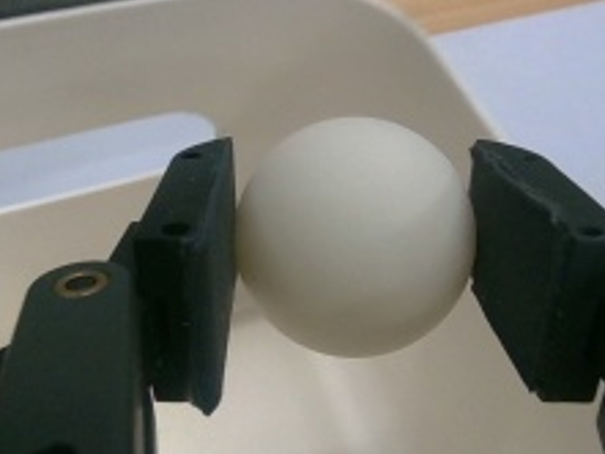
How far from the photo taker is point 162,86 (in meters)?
0.158

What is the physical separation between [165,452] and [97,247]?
0.268 ft

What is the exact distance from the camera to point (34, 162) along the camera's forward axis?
0.278 m

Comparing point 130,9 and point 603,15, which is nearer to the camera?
point 130,9

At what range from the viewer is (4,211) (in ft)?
0.582

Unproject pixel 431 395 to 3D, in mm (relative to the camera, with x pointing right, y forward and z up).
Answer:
(46, 209, -60)

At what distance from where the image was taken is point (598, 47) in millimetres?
366

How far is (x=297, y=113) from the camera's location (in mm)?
175

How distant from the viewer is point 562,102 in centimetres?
33.8

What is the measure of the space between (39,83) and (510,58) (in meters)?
0.290

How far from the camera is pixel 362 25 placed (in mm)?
148

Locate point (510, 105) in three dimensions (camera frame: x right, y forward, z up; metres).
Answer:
(0.118, 0.334, 0.069)

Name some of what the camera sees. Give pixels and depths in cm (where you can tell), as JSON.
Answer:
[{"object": "cream-white ball", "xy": [354, 236]}, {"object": "slot handle", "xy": [64, 165], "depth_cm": 28.0}]

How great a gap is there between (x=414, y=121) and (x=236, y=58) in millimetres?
50

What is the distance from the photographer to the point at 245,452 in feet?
0.728

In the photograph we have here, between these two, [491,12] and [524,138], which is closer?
[524,138]

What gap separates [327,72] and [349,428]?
0.137m

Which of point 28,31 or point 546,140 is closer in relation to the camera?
point 28,31
